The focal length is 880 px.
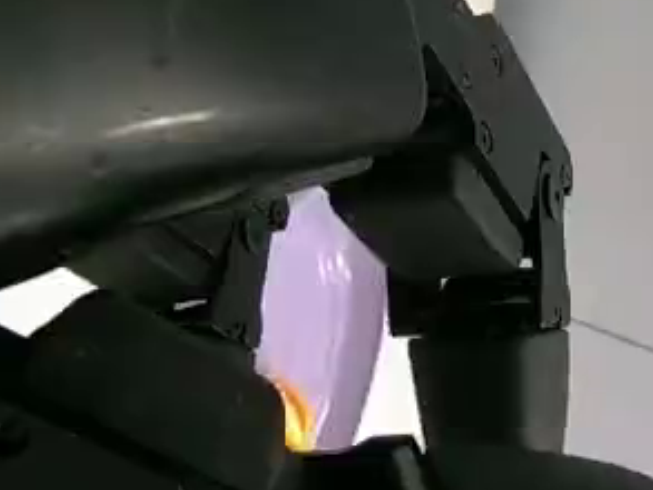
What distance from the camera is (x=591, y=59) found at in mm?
459

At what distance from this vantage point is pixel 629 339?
52.5 cm

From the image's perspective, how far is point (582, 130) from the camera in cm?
48.0

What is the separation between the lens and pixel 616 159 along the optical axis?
47.7 cm

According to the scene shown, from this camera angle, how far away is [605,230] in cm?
50.0

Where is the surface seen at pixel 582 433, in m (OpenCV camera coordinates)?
(0.176, 0.129, 0.581)

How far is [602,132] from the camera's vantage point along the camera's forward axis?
0.47 metres

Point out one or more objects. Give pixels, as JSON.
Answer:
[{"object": "bread", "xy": [290, 415]}, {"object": "plate", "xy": [322, 299]}]

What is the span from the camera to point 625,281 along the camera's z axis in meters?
0.51

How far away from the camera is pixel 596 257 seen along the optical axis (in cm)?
51.1
